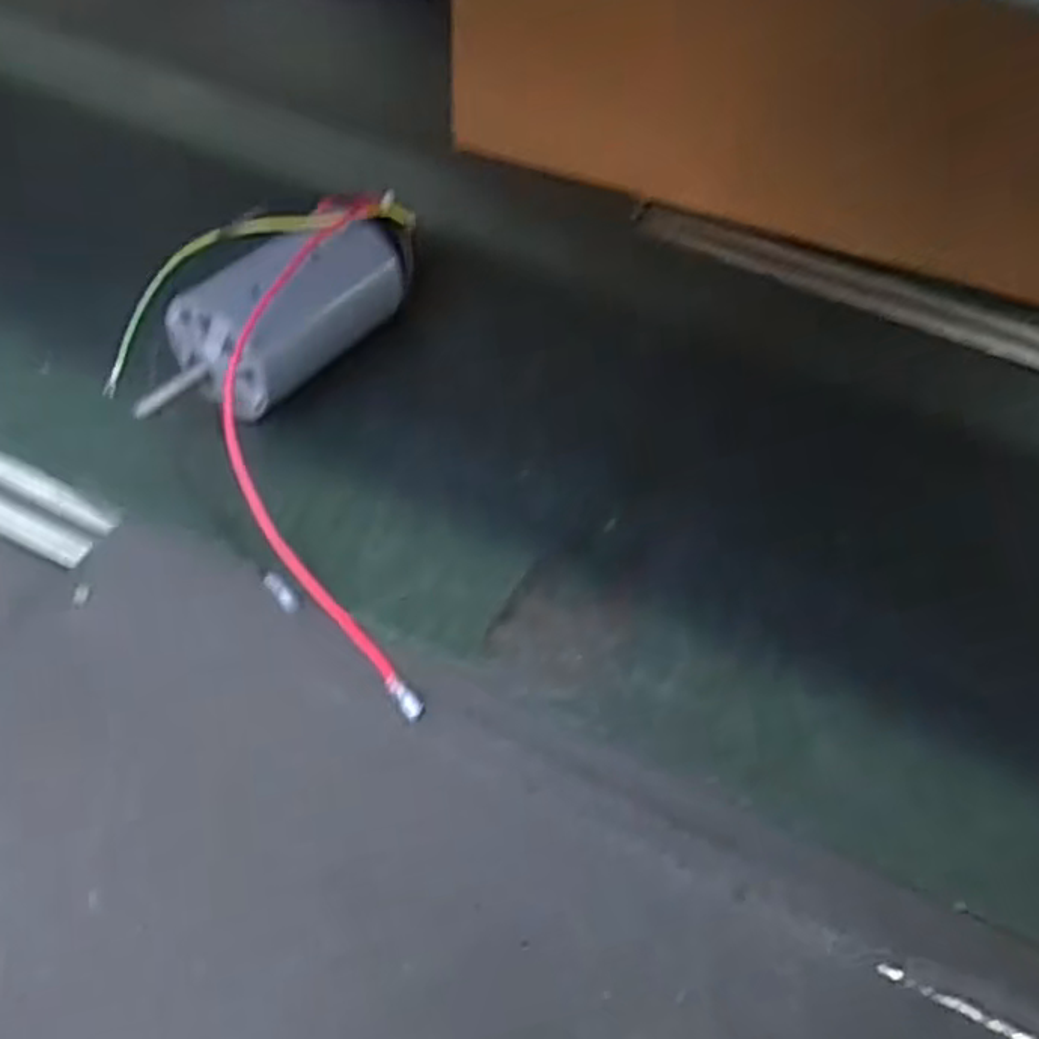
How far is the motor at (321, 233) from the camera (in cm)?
51.9
